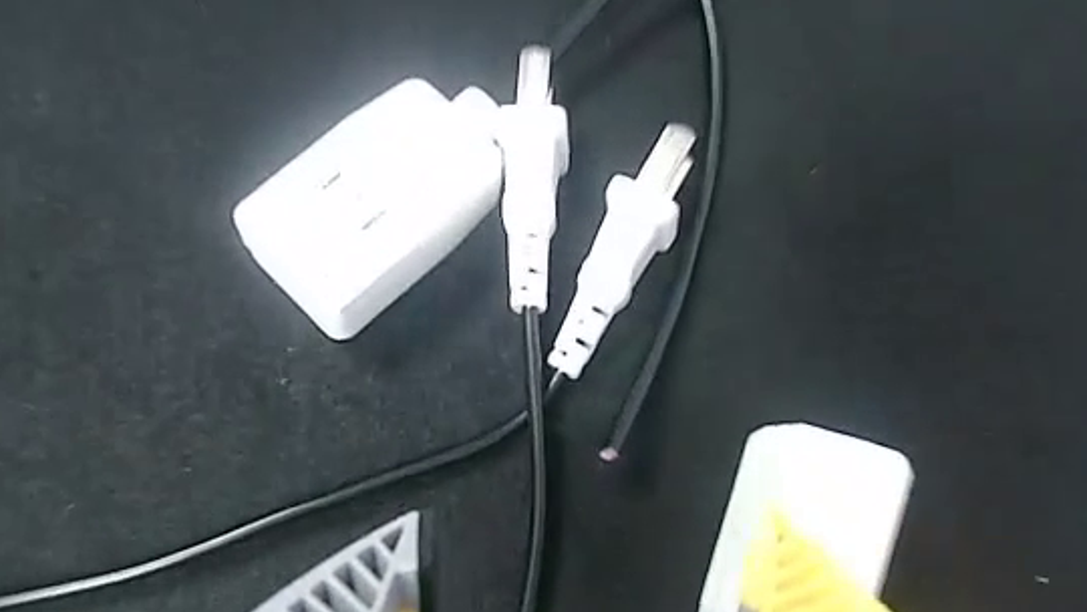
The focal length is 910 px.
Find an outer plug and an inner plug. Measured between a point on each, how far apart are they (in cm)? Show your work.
Outer plug: pixel (633, 240), depth ~ 17.8 cm
Inner plug: pixel (530, 129), depth ~ 18.1 cm
Gap across the image ~ 3.0 cm
Depth gap = 18.1 - 17.8 = 0.3 cm
Straight-line distance = sqrt(gap across the image**2 + depth gap**2) = sqrt(3.0**2 + 0.3**2) = 3.0 cm
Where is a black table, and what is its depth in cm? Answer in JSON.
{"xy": [101, 411], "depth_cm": 18.4}
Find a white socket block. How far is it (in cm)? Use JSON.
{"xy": [369, 202], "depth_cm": 17.7}
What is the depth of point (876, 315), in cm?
19.2
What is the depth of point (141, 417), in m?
0.18
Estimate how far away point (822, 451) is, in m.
0.15
